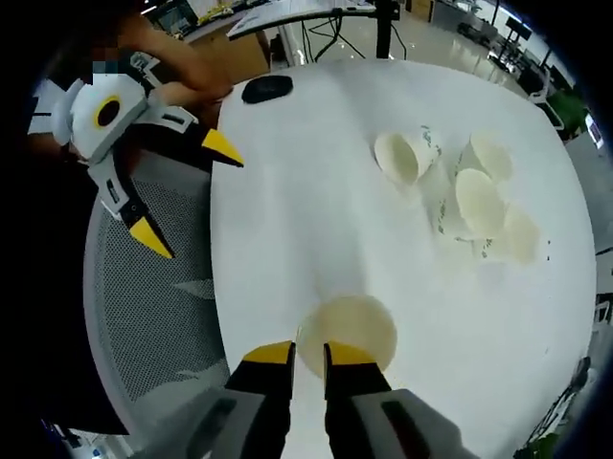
1. How far off is pixel (154,200) from whoever took this picture? (in centimeters) Answer in JSON.
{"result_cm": 22.5}
2. Tell me how far into the scene pixel (438,172) sits, measured from the camera. (in centimeters) Answer in JSON.
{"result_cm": 23.3}
3. For pixel (301,231) and pixel (458,231), whose distance to the camera is larger? Answer in JSON.
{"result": "pixel (301,231)"}
4. Let me check the distance from pixel (301,231) to pixel (359,214). (in centimeters) Answer in JSON.
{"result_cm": 7.6}
5. What's the distance to pixel (203,184) from the camera position? (in centimeters) Answer in JSON.
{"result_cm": 28.8}
6. how far away is pixel (337,126) from the camera in this shot
(in centimeters) Answer in JSON.
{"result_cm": 26.8}
